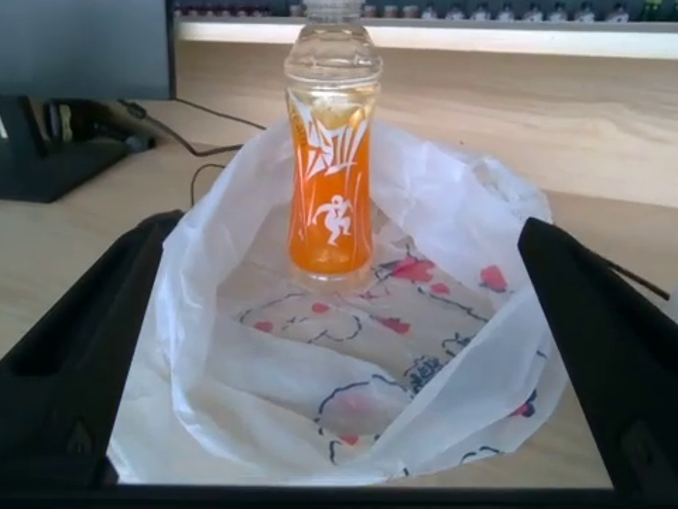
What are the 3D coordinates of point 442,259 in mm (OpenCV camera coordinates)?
(87, 5, 407)

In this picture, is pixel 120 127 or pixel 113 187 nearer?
pixel 113 187

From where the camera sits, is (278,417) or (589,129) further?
(589,129)

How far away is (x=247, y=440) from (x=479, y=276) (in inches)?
9.15

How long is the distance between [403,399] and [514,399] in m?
0.060

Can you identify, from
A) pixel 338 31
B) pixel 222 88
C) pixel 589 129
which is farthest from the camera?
pixel 222 88

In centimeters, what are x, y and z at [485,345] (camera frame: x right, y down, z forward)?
(8.0, 5.1, 26.5)

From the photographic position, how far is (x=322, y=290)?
38.0 cm

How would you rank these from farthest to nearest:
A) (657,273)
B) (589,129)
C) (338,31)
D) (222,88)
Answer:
1. (222,88)
2. (589,129)
3. (657,273)
4. (338,31)

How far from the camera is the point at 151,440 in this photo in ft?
0.735

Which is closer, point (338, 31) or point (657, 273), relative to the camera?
point (338, 31)

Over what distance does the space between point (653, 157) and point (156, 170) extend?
1.918ft

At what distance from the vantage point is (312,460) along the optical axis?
22.2 cm

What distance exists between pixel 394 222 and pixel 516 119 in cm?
22.6

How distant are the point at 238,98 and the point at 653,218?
20.67 inches

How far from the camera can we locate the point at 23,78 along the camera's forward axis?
525 millimetres

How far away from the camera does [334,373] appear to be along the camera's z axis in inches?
11.50

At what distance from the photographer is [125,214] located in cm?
49.8

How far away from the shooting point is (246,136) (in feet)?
2.181

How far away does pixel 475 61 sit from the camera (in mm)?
529

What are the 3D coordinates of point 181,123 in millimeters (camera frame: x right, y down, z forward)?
(-240, -197, 692)

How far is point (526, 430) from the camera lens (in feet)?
0.838

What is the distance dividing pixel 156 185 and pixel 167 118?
186 millimetres
